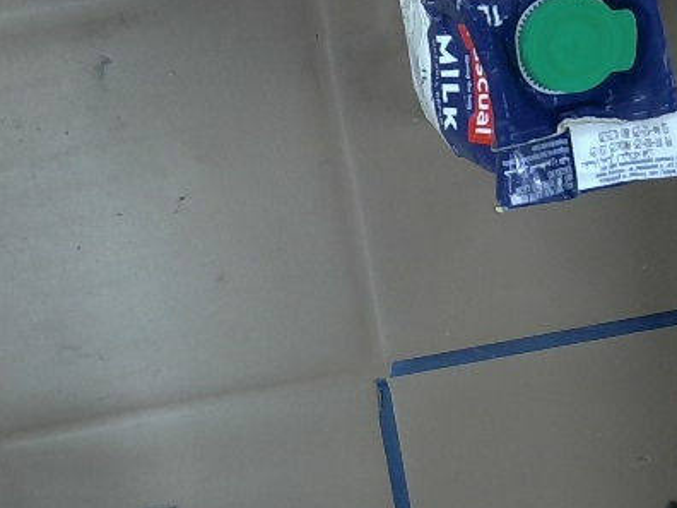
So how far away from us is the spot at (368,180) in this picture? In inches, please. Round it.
That's 18 in.

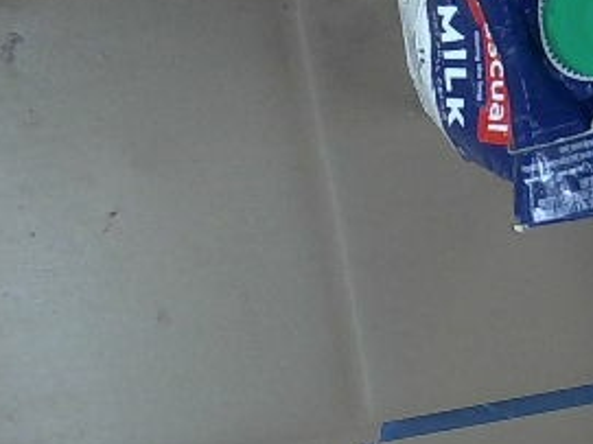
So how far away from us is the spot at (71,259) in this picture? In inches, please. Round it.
That's 18 in.

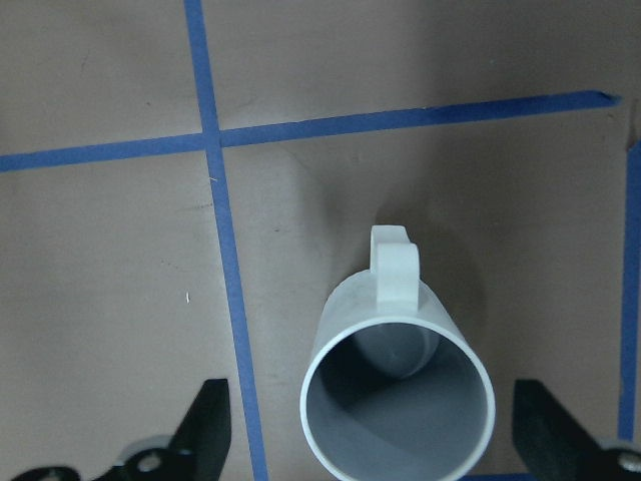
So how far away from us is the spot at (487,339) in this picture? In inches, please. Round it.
That's 12 in.

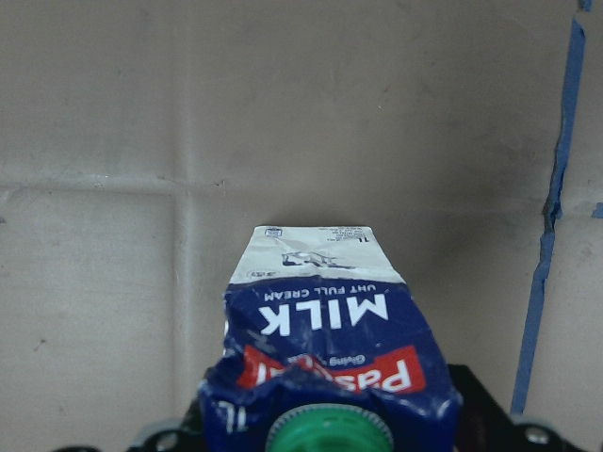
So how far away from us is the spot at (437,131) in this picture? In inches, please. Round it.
That's 11 in.

